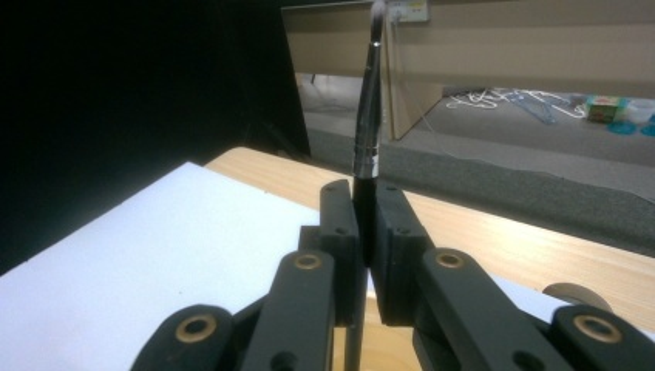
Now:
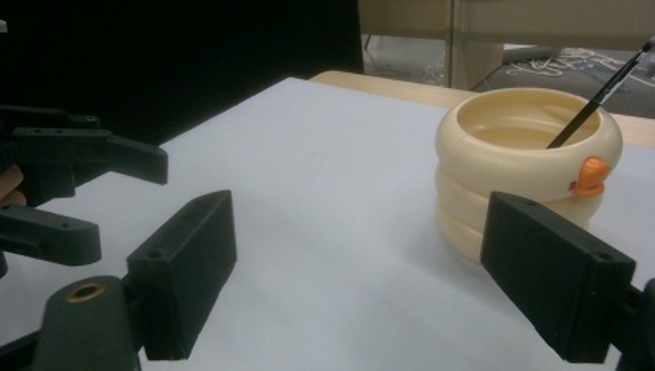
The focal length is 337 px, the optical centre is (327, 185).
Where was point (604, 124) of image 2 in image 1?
out of view
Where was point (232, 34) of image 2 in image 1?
[145, 95]
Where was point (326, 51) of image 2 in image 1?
[260, 99]
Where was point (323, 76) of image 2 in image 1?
[229, 156]
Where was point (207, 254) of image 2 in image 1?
on the gripper
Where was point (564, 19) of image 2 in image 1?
[490, 62]
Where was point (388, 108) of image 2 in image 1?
[278, 218]
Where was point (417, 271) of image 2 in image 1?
out of view
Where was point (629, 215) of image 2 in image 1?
out of view
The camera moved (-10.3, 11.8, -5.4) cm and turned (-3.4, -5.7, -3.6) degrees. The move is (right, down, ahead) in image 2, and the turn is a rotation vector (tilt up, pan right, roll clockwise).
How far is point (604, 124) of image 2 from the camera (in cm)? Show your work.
Same point in image 1: out of view, so can't triangulate
Depth by eye ≈ 18.7 cm
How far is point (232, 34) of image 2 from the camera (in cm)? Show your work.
Same point in image 1: (145, 95)
Lens distortion: small
Corrected for the turn = (145, 95) rotated by (3.4, 5.7, 3.6) degrees = (190, 68)
Shift in x = 190 − 232 = -42 px
Pixels from centre = 190 − 327 = -137 px
Depth = (focal length × move right − pixels from centre × move ahead) ÷ shift = (337 × (-10.3) − (-137) × (-5.4)) ÷ (-42) = (-3471.1 − 739.8) ÷ (-42) = -4210.9 ÷ (-42) = 100.3 cm
